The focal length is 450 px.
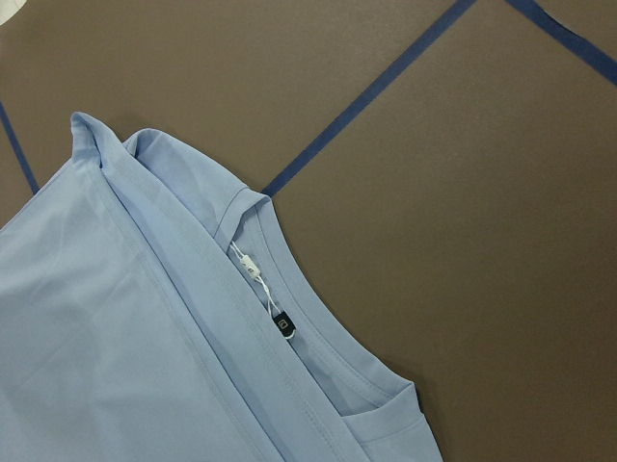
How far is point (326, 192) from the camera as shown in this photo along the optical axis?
309mm

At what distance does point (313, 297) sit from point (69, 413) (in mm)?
246

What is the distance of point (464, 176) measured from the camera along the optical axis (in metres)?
0.272

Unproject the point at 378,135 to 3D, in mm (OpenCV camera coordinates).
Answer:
(46, -64, 300)

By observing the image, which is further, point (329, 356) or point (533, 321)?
point (329, 356)

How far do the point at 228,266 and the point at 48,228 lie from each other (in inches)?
8.33

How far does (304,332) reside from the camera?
30.1 cm

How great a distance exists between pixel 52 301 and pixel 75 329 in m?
0.041

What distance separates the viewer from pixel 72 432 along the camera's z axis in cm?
37.1

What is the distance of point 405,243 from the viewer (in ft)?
0.920

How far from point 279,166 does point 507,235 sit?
0.531 ft

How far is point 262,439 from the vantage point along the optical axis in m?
0.299

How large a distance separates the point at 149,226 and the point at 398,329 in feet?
0.724

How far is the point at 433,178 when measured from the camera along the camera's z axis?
0.918 feet

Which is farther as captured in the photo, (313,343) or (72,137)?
(72,137)

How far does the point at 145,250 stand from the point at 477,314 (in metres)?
0.261

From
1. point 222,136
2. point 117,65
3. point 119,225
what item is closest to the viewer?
point 222,136

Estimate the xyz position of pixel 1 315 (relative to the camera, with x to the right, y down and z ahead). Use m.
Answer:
(-0.301, 0.084, 0.434)

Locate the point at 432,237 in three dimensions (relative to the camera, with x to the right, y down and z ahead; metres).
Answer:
(0.075, 0.005, 0.274)

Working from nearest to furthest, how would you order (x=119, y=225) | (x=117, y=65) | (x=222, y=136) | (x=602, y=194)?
1. (x=602, y=194)
2. (x=222, y=136)
3. (x=119, y=225)
4. (x=117, y=65)

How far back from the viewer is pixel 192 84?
0.377 meters

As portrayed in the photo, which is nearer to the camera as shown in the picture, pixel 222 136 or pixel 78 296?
pixel 222 136

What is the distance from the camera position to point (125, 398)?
1.161ft
